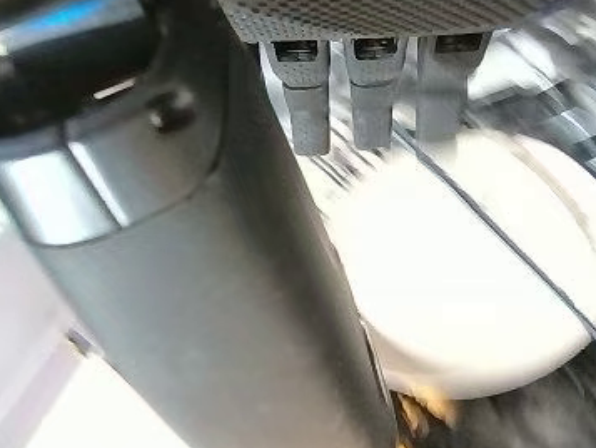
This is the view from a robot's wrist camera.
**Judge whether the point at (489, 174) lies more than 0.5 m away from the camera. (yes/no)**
no

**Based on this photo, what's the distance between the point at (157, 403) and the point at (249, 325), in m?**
0.022

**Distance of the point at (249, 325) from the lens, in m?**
0.067

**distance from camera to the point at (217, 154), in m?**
0.055

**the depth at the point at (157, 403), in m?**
0.077

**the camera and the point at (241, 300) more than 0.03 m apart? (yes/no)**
yes

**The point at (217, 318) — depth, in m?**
0.065

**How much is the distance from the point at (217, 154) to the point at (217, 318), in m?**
0.022

